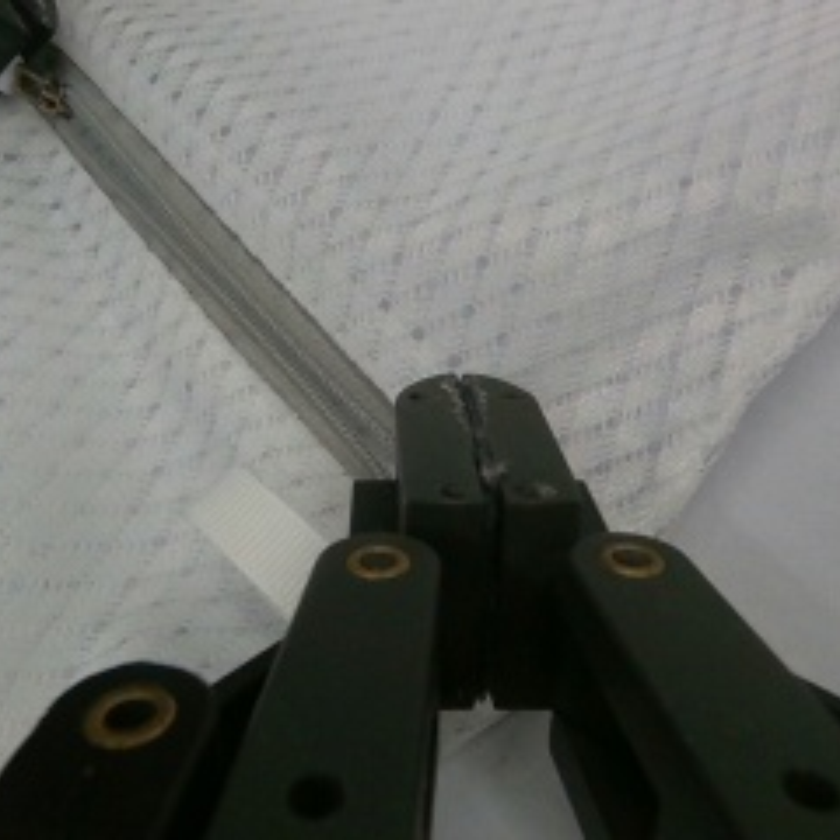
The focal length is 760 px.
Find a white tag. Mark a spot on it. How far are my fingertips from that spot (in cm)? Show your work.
Where the fingertips would meet: at (474, 478), depth ≈ 11.2 cm
White tag: at (253, 526), depth ≈ 10.0 cm
Ahead = object depth − fingertip depth = 10.0 − 11.2 = -1.2 cm
Right of the fingertips ≈ -3.0 cm
Down from the fingertips ≈ 0.6 cm
Distance = √(ahead² + right² + down²) = √((-1.2)² + (-3.0)² + 0.6²) = 3.3 cm
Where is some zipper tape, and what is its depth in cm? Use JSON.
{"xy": [201, 264], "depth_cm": 14.0}
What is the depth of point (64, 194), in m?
0.16
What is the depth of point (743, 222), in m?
0.12
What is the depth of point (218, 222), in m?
0.14
